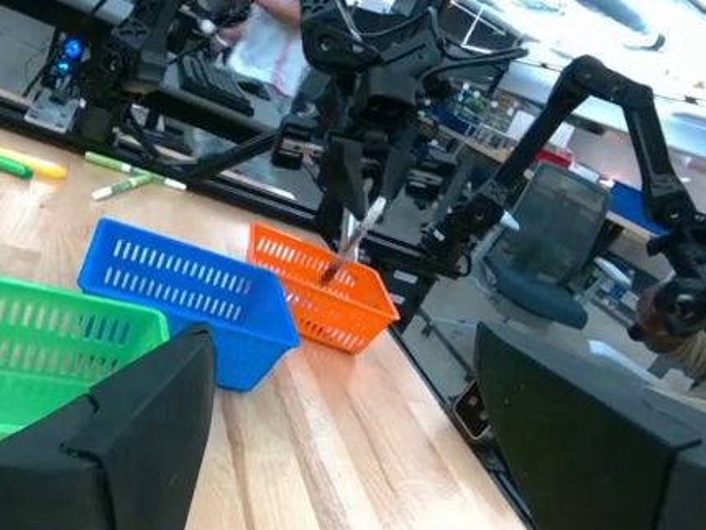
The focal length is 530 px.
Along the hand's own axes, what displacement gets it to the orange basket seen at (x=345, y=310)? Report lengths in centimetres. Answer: right by 3.7 cm, then down by 16.7 cm, then forward by 34.5 cm
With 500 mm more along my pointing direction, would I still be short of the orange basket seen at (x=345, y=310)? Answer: no
